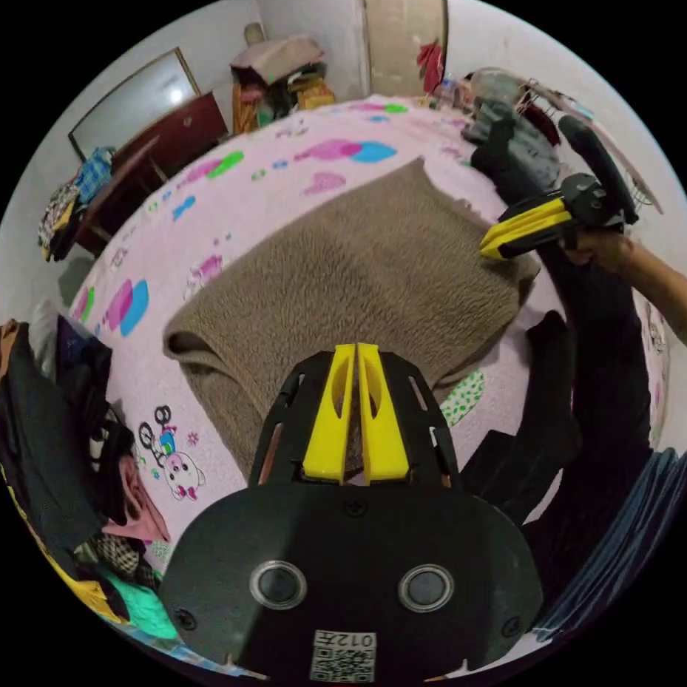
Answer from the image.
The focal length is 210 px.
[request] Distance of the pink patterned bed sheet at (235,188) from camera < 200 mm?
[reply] no
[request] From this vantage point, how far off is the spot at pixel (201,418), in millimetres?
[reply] 252 mm
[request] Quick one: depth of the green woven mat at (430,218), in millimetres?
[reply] not in the image
